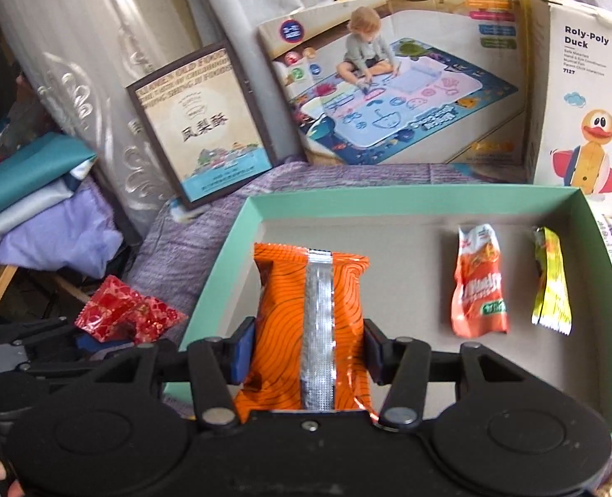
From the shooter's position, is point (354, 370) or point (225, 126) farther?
point (225, 126)

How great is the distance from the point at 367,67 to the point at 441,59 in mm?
88

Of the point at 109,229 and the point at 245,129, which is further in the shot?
the point at 245,129

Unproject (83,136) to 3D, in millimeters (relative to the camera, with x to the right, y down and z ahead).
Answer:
(-343, -174, 365)

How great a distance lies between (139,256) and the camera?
1.497 ft

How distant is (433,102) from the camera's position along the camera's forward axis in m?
0.32

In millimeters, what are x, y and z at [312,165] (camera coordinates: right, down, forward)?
(9, -124, 452)

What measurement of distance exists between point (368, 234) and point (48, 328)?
1.048ft

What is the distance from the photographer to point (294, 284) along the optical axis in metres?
0.14

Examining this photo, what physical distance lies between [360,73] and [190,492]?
38.5 centimetres

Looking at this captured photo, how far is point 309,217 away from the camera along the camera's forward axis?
1.177 feet

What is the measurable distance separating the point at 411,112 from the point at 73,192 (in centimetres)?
44.5

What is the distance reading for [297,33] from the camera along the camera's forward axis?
300mm

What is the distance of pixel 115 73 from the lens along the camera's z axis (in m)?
0.35

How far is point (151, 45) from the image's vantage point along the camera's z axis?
1.173 ft

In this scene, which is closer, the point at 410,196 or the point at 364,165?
the point at 410,196

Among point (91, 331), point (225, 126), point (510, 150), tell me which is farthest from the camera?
point (225, 126)

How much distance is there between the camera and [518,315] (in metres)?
0.22

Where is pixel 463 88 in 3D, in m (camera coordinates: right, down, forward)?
(0.182, -0.186, 0.291)

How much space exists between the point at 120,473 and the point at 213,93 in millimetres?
447

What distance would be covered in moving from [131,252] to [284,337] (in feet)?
2.76

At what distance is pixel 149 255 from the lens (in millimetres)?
450

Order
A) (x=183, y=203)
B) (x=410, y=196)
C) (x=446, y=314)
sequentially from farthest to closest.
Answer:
(x=183, y=203)
(x=410, y=196)
(x=446, y=314)
